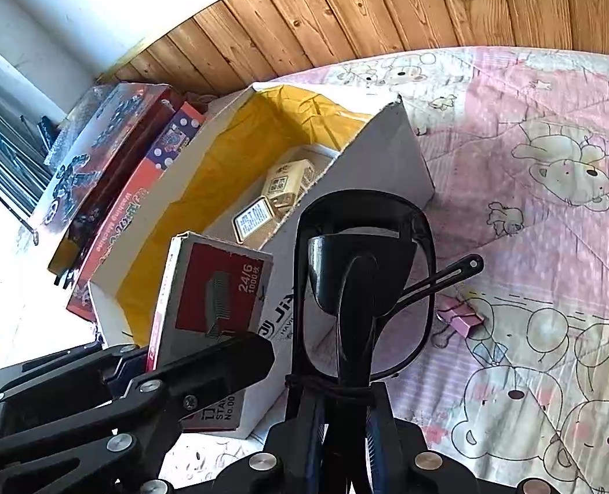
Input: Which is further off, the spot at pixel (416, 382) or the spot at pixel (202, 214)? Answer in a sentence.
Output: The spot at pixel (202, 214) is deeper.
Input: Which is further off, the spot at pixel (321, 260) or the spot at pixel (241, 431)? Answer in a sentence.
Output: The spot at pixel (241, 431) is deeper.
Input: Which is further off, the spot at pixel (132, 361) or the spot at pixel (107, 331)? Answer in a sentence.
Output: The spot at pixel (107, 331) is deeper.
